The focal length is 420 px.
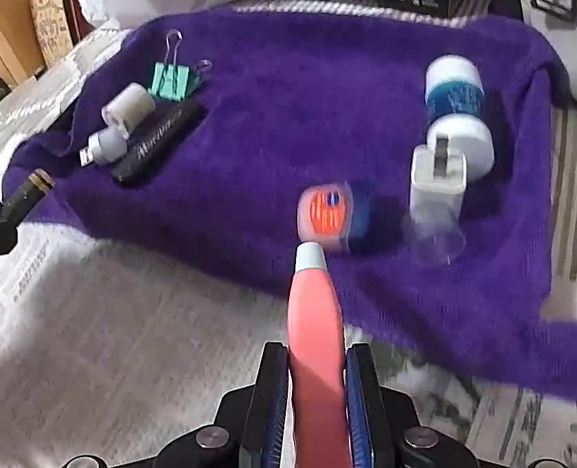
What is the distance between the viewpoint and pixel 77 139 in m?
0.290

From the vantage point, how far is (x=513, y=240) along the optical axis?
16.7 cm

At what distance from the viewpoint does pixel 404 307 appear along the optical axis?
15.7 centimetres

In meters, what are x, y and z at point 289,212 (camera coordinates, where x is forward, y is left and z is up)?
(0.228, -0.001, 0.012)

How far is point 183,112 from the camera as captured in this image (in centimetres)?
28.4

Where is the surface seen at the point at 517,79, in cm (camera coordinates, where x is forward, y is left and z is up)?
(23.0, -14.5, 10.1)

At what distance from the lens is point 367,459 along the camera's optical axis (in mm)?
75

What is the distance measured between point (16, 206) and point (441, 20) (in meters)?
0.366

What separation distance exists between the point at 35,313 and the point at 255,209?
155 millimetres

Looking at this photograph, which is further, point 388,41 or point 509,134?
point 388,41

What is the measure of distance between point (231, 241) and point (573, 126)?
0.238 metres

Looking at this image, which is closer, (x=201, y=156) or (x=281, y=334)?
(x=281, y=334)

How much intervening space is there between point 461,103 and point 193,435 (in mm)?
203

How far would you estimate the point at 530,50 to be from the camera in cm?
22.4

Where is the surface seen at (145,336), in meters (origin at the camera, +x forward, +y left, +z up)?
(0.206, 0.075, -0.052)

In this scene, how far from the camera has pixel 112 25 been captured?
0.444m

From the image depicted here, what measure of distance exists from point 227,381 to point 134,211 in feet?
0.325

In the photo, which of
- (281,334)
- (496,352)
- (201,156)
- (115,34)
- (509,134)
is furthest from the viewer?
(115,34)

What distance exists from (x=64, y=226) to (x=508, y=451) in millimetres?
293

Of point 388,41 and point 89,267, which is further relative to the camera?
point 388,41

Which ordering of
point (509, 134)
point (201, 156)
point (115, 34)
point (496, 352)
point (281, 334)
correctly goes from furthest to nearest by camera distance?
point (115, 34), point (201, 156), point (509, 134), point (281, 334), point (496, 352)

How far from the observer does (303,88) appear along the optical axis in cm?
29.2

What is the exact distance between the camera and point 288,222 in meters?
0.224
